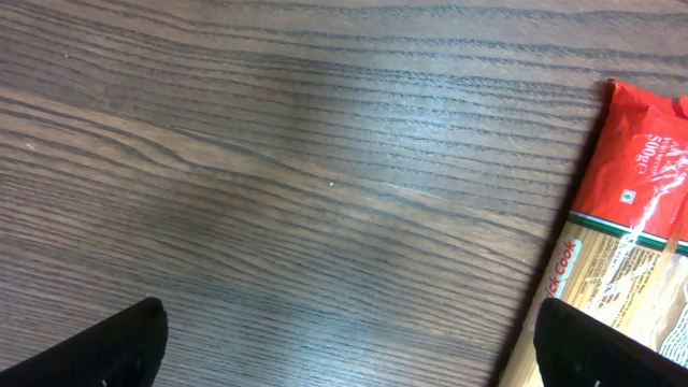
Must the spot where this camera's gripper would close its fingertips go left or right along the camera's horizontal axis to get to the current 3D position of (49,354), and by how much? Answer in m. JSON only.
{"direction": "left", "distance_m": 0.053}

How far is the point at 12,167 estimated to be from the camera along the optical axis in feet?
0.557

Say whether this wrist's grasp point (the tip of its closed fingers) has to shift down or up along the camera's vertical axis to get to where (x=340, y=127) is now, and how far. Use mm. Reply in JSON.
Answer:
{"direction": "up", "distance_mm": 67}

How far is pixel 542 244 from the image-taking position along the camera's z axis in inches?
7.33

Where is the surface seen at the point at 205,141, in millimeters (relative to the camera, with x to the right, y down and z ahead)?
(-69, -26, 172)

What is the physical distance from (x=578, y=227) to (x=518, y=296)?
4.8cm

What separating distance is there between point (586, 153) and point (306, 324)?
173 millimetres

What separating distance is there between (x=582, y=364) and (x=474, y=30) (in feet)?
0.498

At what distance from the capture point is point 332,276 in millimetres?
184

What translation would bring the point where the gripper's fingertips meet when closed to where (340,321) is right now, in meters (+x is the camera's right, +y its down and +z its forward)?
(-0.002, 0.035, 0.092)

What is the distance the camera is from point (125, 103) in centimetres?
16.8

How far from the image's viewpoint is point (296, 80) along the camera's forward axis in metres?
0.170

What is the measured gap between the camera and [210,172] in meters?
0.174

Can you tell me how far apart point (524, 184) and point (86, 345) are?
0.612 feet

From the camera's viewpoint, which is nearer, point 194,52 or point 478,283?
point 194,52

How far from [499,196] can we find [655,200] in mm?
69

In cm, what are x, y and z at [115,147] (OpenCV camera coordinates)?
(-11.4, -2.3, 17.1)

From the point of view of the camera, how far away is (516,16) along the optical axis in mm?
170

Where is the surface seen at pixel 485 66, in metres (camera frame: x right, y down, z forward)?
(0.069, -0.064, 0.173)

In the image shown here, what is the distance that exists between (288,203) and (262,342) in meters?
0.077

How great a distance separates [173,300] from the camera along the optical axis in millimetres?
182

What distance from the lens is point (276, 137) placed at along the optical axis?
0.173 metres

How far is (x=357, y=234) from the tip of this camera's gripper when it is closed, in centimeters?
8.7
